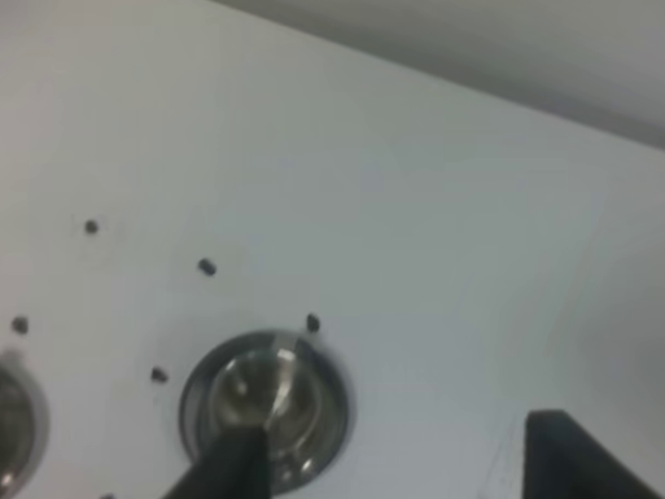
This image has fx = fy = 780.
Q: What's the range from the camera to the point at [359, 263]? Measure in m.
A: Approx. 0.487 m.
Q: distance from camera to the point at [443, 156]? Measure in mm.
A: Approx. 524 mm.
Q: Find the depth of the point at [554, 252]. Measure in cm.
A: Approx. 49.4 cm.
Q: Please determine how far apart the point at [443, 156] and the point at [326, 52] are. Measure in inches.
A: Approx. 4.6 in.
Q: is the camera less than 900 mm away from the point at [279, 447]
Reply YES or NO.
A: YES.
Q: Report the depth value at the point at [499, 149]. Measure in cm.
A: Approx. 52.8 cm.
